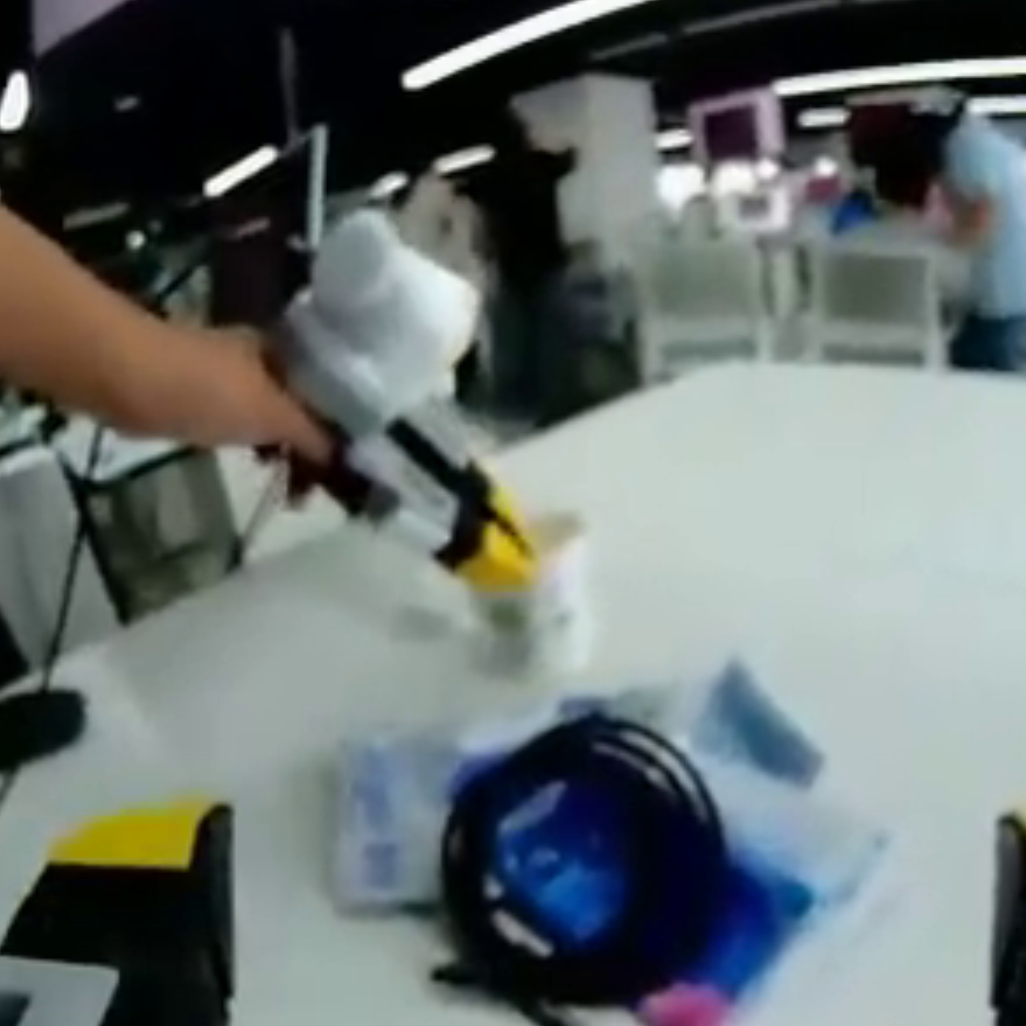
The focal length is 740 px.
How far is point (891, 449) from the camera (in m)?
0.71
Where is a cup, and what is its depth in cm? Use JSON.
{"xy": [541, 628], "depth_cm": 42.0}
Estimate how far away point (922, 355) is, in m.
2.37
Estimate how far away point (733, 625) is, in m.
0.45
